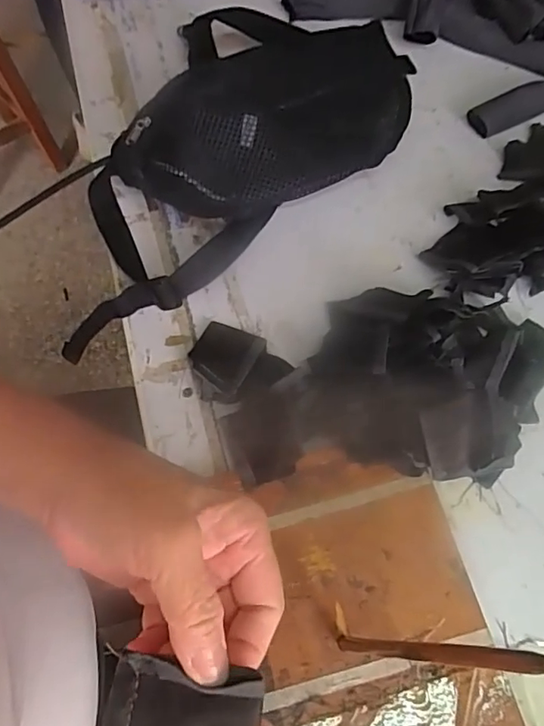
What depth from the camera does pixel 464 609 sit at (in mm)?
328

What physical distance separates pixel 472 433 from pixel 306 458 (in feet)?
0.357

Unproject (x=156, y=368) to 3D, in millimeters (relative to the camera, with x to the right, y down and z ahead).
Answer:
(-88, 5, 406)

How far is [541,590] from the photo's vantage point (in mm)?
347

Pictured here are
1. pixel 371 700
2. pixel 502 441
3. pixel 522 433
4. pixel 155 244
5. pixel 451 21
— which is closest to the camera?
pixel 371 700

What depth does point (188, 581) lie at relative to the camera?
0.181 meters

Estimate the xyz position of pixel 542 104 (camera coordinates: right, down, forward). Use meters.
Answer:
(0.260, -0.247, 0.531)

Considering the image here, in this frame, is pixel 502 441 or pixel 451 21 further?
pixel 451 21

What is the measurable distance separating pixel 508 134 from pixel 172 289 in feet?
1.185

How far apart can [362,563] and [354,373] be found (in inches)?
4.98

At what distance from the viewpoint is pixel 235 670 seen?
0.622 feet

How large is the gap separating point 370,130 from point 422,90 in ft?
0.407

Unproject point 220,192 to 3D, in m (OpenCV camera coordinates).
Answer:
(-0.040, -0.132, 0.425)

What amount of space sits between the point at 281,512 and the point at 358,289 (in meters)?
0.194

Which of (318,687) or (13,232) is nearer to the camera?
(318,687)

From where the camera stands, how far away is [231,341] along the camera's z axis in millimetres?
413

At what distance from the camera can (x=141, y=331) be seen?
41.8cm

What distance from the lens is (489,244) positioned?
1.453 feet

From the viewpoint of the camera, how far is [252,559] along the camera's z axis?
8.32 inches

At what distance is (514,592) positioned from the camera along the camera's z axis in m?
0.345

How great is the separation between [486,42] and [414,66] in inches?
3.20

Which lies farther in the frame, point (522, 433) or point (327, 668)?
point (522, 433)

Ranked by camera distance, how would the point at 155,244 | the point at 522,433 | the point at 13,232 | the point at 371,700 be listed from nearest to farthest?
the point at 371,700 < the point at 522,433 < the point at 155,244 < the point at 13,232
